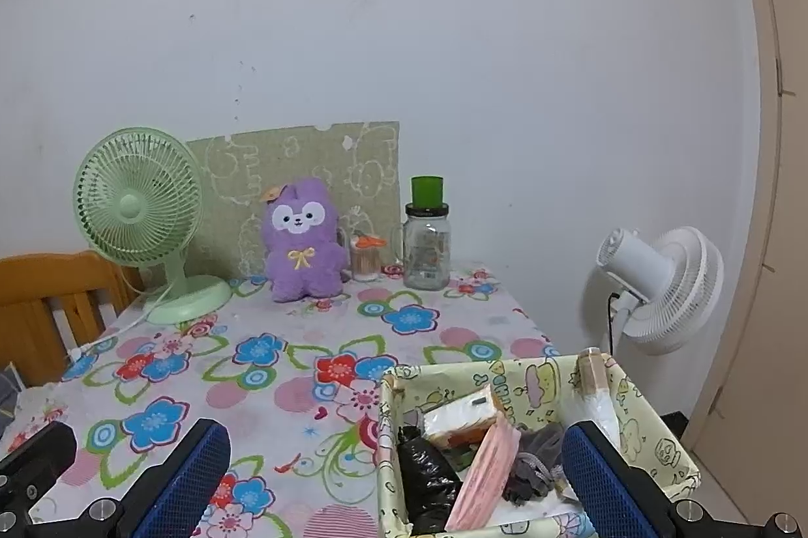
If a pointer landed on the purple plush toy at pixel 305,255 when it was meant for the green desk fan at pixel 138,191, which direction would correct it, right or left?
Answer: left
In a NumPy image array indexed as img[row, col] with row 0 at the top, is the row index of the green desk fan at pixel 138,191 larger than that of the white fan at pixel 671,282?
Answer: no
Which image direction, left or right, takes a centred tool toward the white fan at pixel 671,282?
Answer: right
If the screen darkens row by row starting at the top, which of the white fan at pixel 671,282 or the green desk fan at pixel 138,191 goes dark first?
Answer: the green desk fan
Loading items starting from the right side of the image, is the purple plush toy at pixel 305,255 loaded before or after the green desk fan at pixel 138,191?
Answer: before
